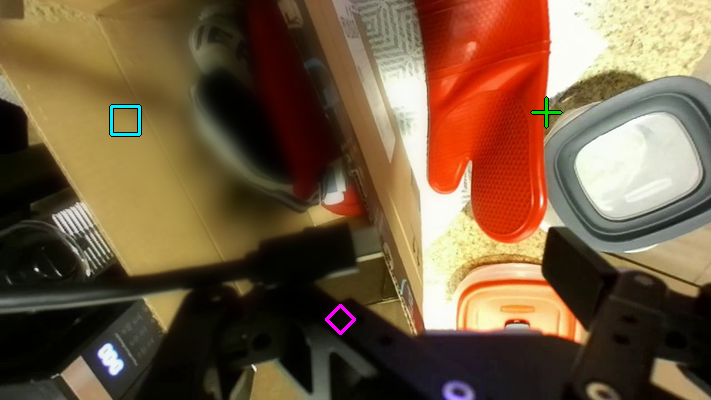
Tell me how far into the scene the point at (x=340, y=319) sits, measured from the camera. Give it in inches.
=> 3.6
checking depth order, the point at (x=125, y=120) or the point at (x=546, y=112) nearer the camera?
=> point at (x=125, y=120)
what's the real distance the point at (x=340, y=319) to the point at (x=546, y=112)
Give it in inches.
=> 20.1
